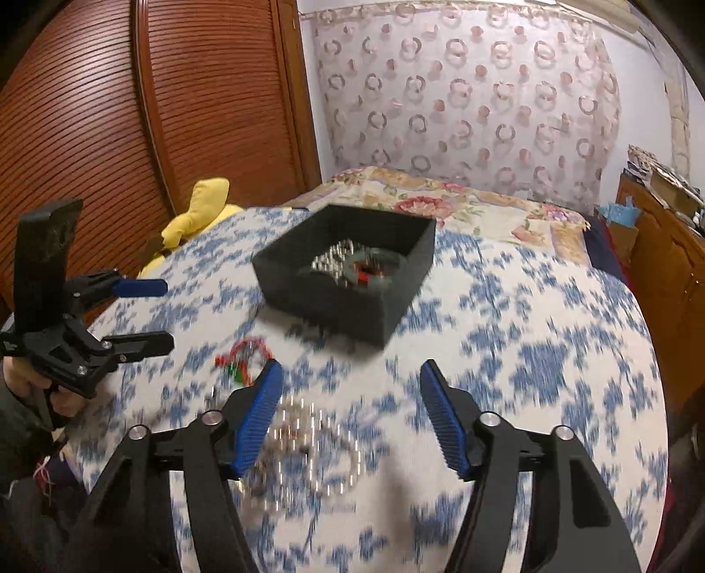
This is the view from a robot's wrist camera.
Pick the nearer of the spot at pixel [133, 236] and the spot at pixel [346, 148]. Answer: The spot at pixel [133, 236] is nearer the lens.
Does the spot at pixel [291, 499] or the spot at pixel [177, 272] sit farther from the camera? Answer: I'd go with the spot at pixel [177, 272].
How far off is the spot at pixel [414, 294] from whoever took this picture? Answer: 9.5 inches from the camera.
